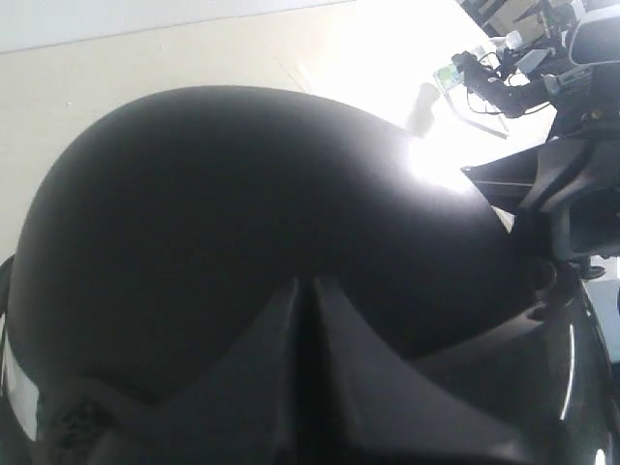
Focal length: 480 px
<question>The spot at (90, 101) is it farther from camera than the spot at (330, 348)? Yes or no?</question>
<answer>yes</answer>
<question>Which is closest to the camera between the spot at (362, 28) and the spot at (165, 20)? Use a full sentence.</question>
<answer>Comparing the spot at (362, 28) with the spot at (165, 20), the nearer to the camera is the spot at (165, 20).</answer>
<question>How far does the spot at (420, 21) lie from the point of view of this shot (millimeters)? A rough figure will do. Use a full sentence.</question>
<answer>The estimated depth of the spot at (420, 21) from the camera is 1347 mm.</answer>
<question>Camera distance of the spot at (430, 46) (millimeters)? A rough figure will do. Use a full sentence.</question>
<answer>The distance from the camera to the spot at (430, 46) is 1294 mm.</answer>
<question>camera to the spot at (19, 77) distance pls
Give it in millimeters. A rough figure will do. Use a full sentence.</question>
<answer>The camera is separated from the spot at (19, 77) by 540 mm.</answer>
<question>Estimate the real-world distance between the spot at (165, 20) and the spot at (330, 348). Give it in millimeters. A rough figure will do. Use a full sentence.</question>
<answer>The distance of the spot at (165, 20) from the spot at (330, 348) is about 750 mm.</answer>
